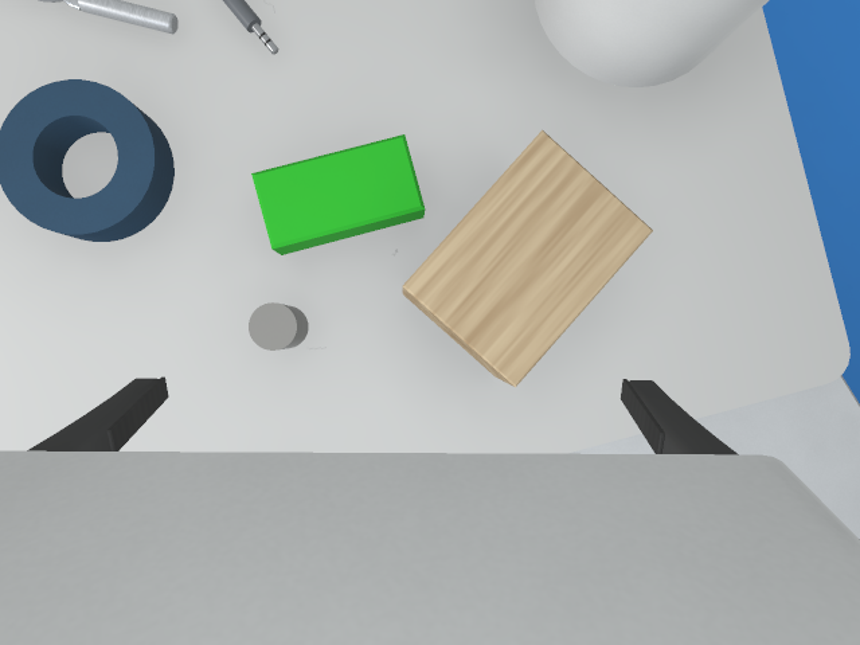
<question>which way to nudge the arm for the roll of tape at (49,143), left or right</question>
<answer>Pretty sure it's left.</answer>
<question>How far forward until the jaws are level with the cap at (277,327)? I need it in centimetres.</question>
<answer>Estimated 7.8 centimetres.</answer>
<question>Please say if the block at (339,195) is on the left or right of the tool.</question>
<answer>Easy: left.</answer>
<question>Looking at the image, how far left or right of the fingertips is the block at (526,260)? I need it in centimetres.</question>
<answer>4.1 centimetres to the right, approximately.</answer>
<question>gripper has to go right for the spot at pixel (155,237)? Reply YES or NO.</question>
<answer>NO</answer>
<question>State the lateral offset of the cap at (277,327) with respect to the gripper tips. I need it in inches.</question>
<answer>From here, 1.9 inches to the left.</answer>
